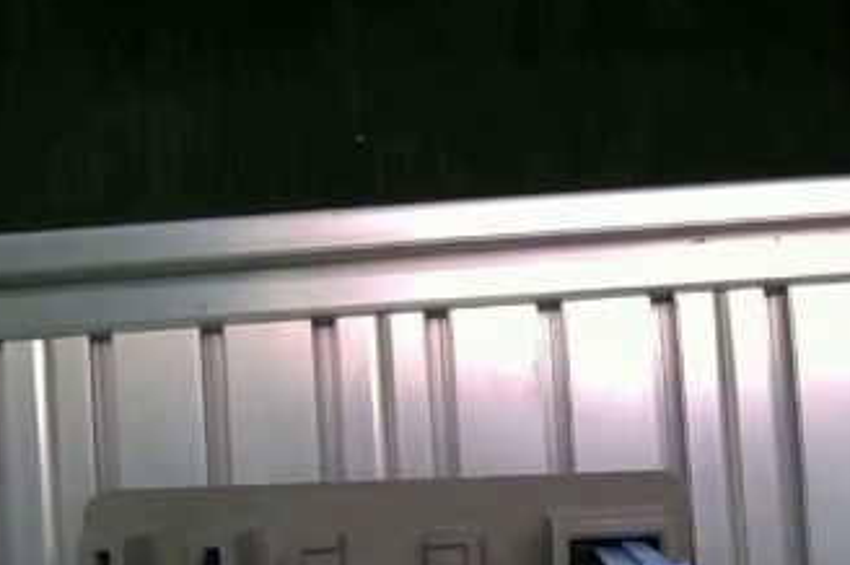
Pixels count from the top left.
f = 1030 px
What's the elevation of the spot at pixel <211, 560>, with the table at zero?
Its height is 1.1 inches.

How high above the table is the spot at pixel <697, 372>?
Its height is 0.0 inches.

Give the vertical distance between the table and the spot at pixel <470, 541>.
Its height is 0.7 inches.

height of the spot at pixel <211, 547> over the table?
Its height is 1.1 inches.

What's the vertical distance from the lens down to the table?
It's 14.1 inches up.

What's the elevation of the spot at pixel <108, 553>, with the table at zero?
Its height is 0.9 inches.

